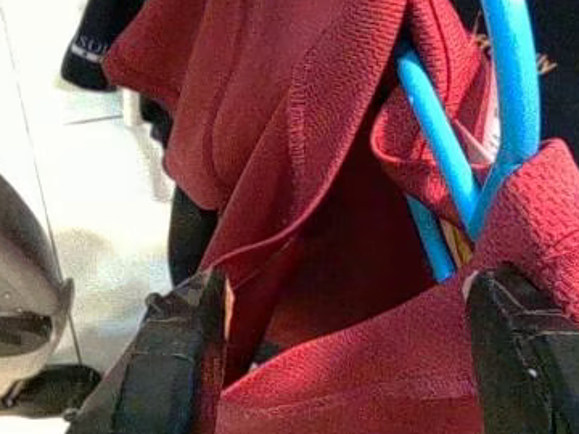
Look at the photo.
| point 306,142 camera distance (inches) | 6.8 |
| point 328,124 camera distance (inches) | 6.3 |
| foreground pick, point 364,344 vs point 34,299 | point 364,344 |
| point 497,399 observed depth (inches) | 3.4 |
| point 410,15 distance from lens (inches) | 5.4 |
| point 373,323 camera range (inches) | 5.5 |
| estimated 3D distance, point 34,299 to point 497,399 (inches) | 19.6 |
